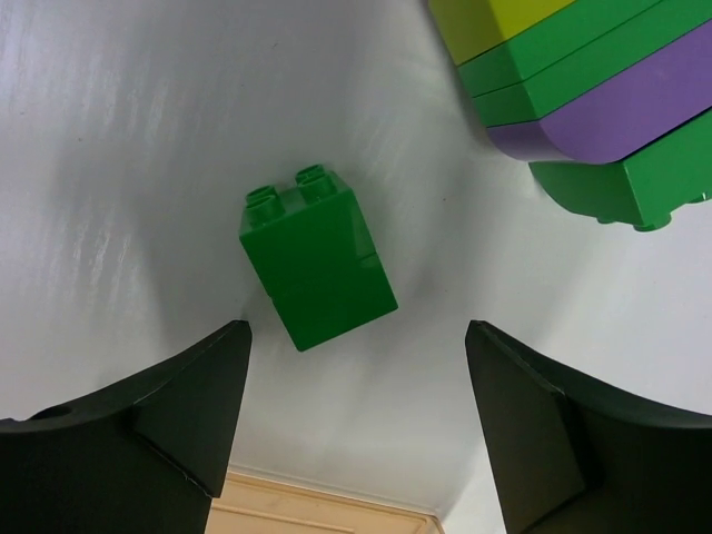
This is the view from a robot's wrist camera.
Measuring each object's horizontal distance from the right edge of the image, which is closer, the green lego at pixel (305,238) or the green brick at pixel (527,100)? The green brick.
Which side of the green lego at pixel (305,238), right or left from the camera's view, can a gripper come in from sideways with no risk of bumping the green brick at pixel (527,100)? Left.
